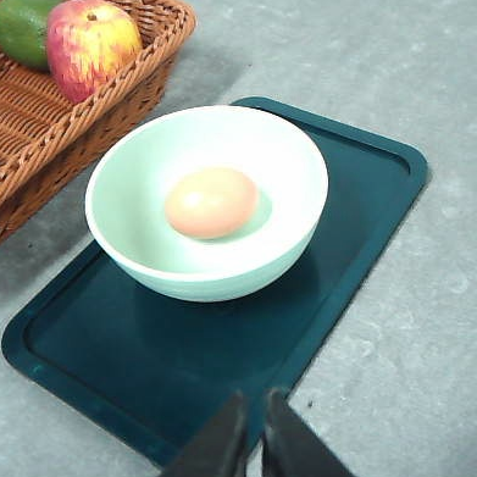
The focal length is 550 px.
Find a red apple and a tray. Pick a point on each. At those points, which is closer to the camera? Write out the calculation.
Red apple: at (92, 40), depth ≈ 37.6 cm
Tray: at (143, 361), depth ≈ 30.9 cm
Comparison: 30.9 < 37.6
Answer: tray
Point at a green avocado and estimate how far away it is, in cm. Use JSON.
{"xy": [18, 22], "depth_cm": 42.4}
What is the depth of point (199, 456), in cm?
9.3
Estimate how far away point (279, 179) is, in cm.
33.7
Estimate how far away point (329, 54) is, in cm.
46.8
